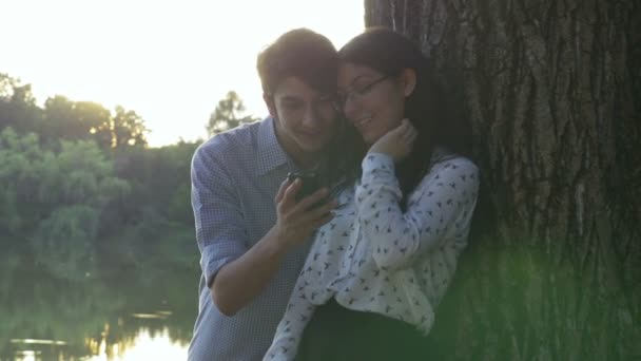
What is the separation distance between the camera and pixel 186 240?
39594 mm

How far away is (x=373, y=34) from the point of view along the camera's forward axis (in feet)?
7.59

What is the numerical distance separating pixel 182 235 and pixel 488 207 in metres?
38.0

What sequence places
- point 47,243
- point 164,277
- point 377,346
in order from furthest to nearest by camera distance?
point 47,243, point 164,277, point 377,346

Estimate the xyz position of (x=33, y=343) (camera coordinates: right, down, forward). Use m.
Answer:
(-6.01, 3.41, 21.03)

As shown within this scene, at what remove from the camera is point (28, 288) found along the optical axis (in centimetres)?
2692

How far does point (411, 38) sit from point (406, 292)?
72 cm

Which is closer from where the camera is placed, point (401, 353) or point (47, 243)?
point (401, 353)

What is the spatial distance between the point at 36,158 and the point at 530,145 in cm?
3943

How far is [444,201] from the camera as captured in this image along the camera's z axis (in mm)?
2131

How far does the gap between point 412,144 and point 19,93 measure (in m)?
49.1

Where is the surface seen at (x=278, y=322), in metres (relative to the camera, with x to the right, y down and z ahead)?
(-0.11, 0.36, 2.54)

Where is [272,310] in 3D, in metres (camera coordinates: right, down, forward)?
(-0.12, 0.33, 2.53)

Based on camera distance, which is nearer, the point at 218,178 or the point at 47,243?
the point at 218,178

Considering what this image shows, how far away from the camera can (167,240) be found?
39812 mm

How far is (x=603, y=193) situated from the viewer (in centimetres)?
226

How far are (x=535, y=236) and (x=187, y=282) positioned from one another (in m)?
27.0

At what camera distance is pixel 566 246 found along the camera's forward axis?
2264 millimetres

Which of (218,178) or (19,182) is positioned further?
(19,182)

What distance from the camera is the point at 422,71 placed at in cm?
234

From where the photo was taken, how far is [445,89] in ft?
8.05

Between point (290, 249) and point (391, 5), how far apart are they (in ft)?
2.44

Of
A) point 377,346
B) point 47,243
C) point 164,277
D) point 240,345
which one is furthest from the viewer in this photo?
point 47,243
